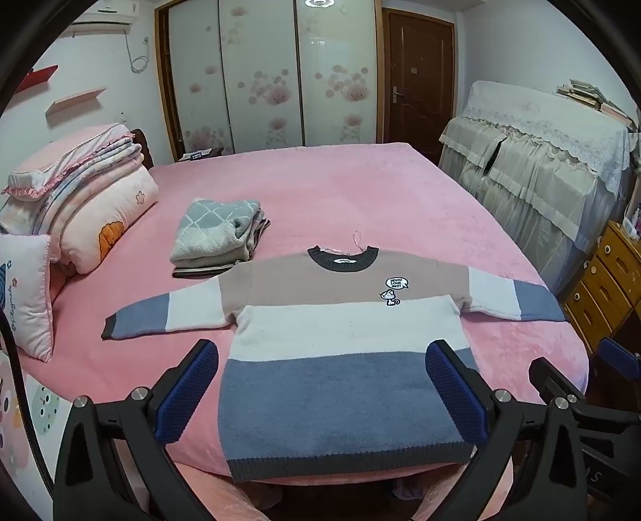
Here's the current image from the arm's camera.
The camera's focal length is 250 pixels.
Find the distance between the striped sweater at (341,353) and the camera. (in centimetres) 40 cm.
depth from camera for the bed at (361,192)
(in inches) 35 in.
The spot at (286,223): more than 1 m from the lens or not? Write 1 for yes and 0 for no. 0
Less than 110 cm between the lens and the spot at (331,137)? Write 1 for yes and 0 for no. 0
